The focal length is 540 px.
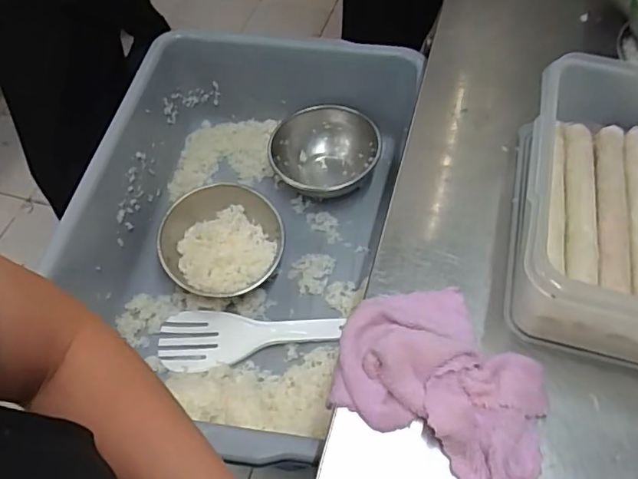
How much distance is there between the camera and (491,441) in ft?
1.290

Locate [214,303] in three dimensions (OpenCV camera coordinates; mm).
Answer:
(-146, 90, 757)

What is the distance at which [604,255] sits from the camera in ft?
1.450

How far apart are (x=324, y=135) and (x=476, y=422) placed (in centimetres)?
58.8

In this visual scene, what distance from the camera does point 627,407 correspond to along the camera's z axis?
42.7 cm

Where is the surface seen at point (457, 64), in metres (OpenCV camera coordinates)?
(0.200, -0.254, 0.783)

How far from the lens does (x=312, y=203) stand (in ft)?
2.853

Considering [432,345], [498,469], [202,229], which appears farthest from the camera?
[202,229]

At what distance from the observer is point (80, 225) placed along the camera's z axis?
0.699 m

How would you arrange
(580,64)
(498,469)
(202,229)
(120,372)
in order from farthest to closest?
(202,229) → (580,64) → (498,469) → (120,372)

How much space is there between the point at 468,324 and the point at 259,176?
1.698 feet

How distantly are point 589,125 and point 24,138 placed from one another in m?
0.920

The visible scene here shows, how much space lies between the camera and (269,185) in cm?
88.4

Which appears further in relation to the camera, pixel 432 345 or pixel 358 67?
pixel 358 67

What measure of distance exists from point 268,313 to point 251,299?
33mm

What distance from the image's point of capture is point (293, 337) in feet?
2.378

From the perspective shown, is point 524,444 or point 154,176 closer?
point 524,444

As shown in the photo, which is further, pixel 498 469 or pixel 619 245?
pixel 619 245

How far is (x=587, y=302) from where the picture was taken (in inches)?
14.57

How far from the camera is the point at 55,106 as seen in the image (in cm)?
91.9

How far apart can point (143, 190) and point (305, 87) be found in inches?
12.19

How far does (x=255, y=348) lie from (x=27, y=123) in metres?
0.600

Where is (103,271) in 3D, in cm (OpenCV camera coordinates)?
(-27.6, 4.1, 69.4)
